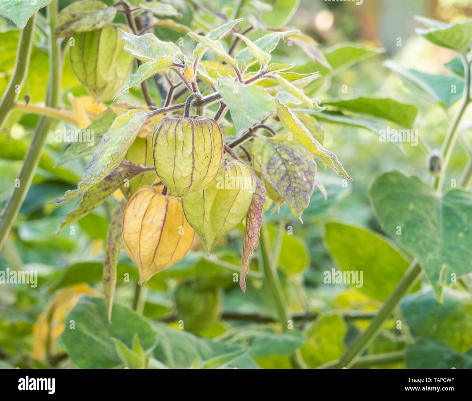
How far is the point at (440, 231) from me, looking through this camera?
39.7 centimetres
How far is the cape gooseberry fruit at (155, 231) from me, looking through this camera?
30.6 centimetres
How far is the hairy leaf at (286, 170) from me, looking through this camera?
29.4 centimetres
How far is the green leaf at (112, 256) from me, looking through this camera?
32.9 centimetres
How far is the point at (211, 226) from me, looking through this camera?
29.8 centimetres
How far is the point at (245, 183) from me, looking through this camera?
28.9 centimetres
